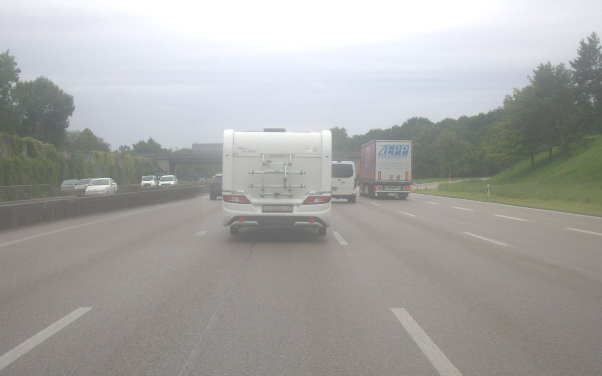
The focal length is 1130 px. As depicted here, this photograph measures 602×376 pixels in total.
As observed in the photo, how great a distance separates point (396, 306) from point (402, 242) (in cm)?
1266

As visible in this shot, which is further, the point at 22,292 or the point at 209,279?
the point at 209,279

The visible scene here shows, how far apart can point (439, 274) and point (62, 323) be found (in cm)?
755

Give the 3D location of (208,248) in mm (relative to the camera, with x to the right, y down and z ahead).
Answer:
(-1884, 1214, 23023)

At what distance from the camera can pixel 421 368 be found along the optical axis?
8.82 metres

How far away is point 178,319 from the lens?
11.7 meters

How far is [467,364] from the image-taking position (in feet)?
29.9

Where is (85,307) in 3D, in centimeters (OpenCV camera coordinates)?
(-241, 133, 1263)

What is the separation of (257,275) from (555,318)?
6.15 metres

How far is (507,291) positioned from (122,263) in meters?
6.90

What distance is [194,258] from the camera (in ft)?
65.4

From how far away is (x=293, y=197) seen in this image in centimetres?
2406

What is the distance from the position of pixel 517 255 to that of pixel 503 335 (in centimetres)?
1078

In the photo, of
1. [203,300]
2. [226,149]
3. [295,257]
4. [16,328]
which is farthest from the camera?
[226,149]

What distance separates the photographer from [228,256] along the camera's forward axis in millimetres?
20839

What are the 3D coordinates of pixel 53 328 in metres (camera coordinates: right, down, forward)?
(-2.42, 1.36, 11.04)

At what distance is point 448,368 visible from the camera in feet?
29.2

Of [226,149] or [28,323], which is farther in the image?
[226,149]

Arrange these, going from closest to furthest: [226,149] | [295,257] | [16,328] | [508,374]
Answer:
[508,374]
[16,328]
[295,257]
[226,149]

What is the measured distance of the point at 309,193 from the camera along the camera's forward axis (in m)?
24.1

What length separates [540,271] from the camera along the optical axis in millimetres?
17855

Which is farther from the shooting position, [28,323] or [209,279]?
[209,279]

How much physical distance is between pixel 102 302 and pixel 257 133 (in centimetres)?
1132
